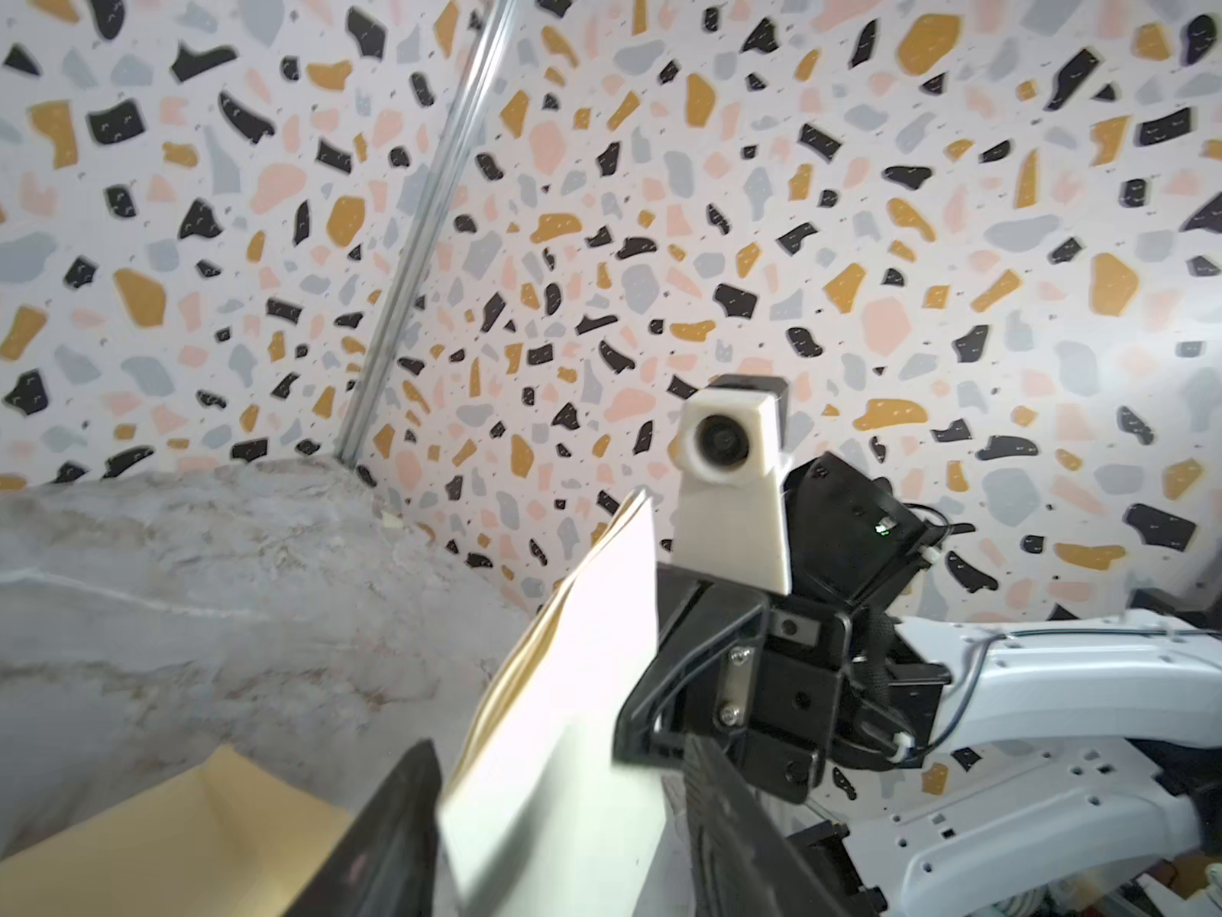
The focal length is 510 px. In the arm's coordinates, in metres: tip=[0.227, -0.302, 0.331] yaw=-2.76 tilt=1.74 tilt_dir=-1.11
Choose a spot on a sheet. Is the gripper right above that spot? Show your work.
Sheet: at (573, 682)
Spot straight below the gripper: (531, 832)
Offset right in the picture ≈ 0.001 m
Offset up in the picture ≈ 0.021 m
Picture right, in the arm's axes = (cos(yaw), sin(yaw)) = (cos(-2.76), sin(-2.76)) = (-0.928, -0.372)
Picture up, in the arm's axes = (-sin(yaw), cos(yaw)) = (0.372, -0.928)
Move = offset right × picture right + offset up × picture up = 0.001 × (-0.928, -0.372) + 0.021 × (0.372, -0.928) = (0.007, -0.020) m
Goal = tip + move = (0.227, -0.302) + (0.007, -0.020) = (0.234, -0.322) m
Distance to move = √(0.007² + (-0.020)²) = 0.021 m
Lined up (within 0.02 m)? 0.021 ≥ 0.02, so no
